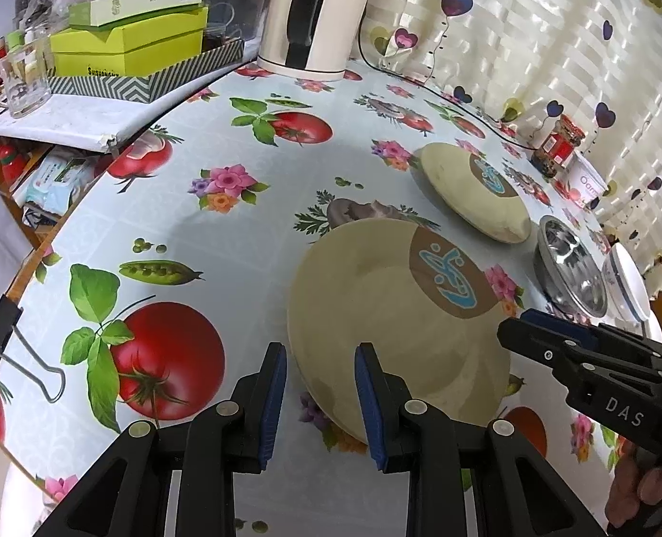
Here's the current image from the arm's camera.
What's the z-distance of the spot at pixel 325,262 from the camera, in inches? Approx. 6.6 inches.
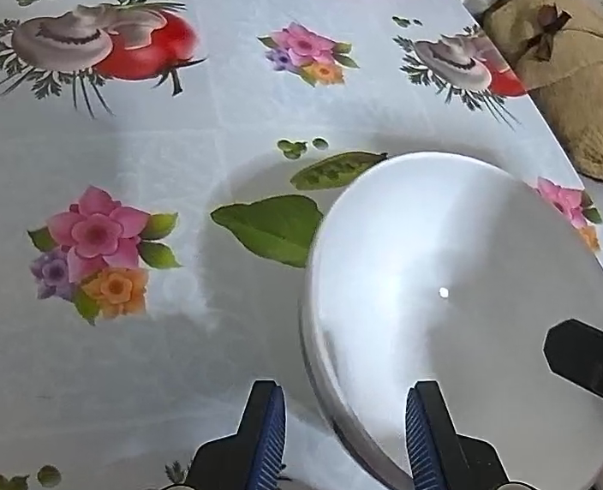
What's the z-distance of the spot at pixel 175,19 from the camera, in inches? Approx. 10.7 inches.
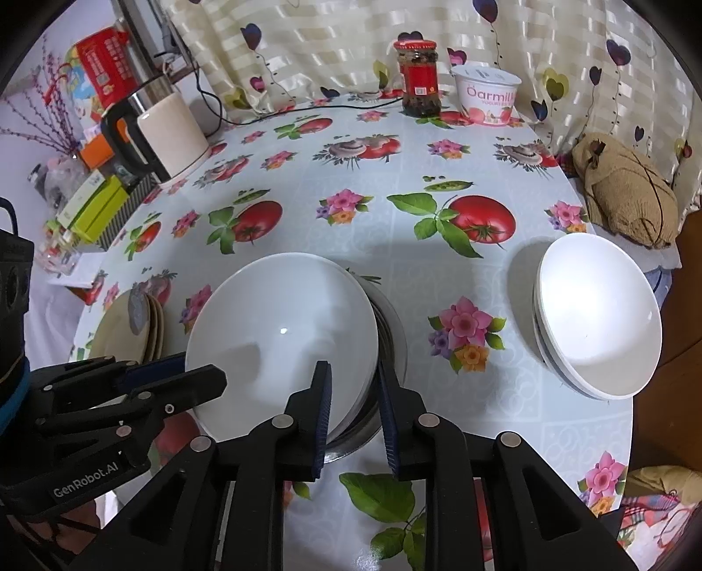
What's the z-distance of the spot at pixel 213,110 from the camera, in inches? Approx. 19.0 inches.
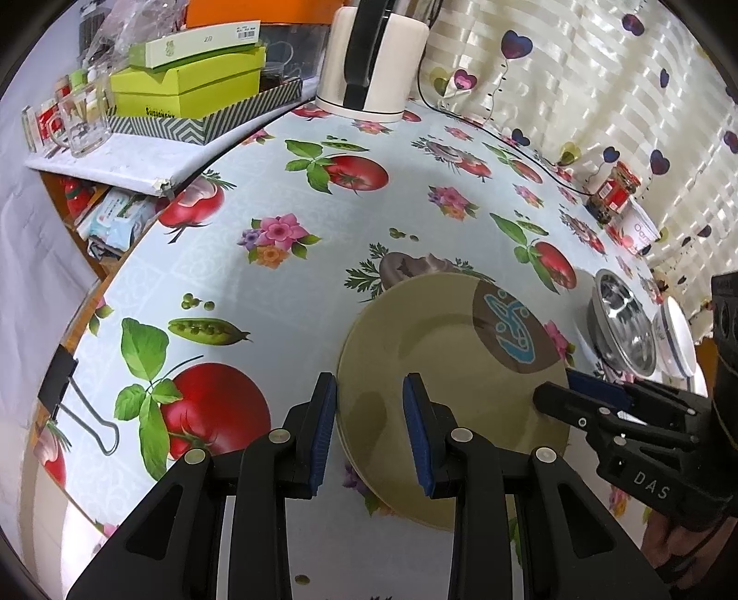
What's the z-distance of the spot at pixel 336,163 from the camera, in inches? Approx. 10.5 inches.
